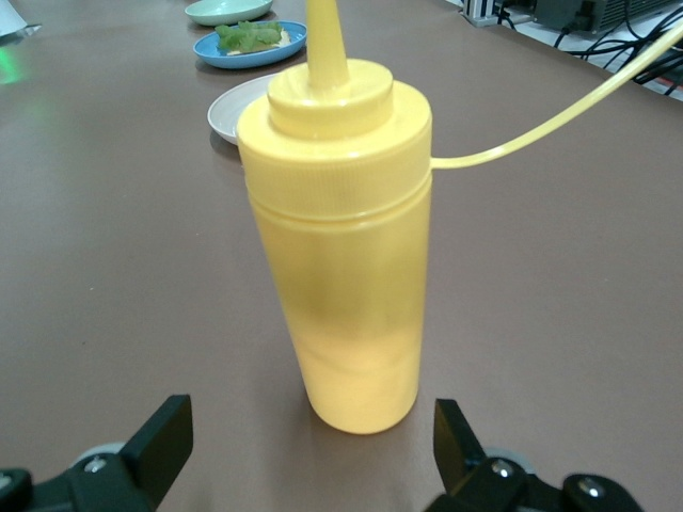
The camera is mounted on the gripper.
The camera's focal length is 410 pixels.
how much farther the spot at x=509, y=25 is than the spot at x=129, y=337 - 447 mm
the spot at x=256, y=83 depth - 546 mm
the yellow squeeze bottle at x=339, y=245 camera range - 123 mm
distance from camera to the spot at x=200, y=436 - 224 mm
